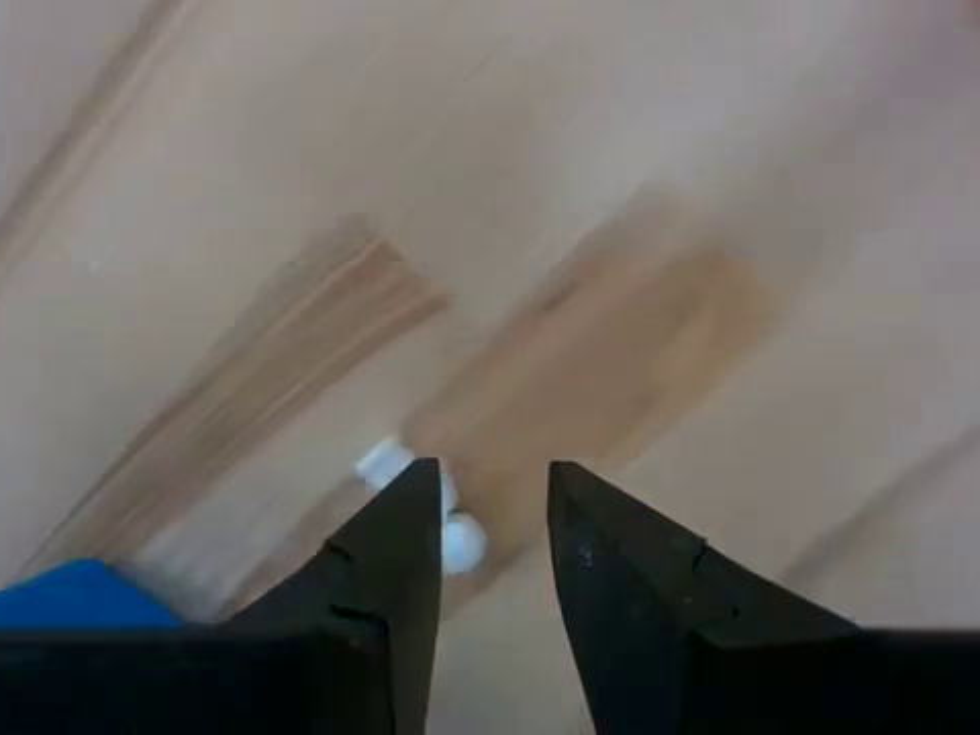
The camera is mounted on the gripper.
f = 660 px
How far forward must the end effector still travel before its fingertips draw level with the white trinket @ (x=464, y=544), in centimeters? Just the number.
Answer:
3.3
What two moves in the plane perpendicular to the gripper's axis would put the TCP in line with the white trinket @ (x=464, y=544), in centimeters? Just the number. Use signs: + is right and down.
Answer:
(-0.4, 3.4)
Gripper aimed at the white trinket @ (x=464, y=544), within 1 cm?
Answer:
No
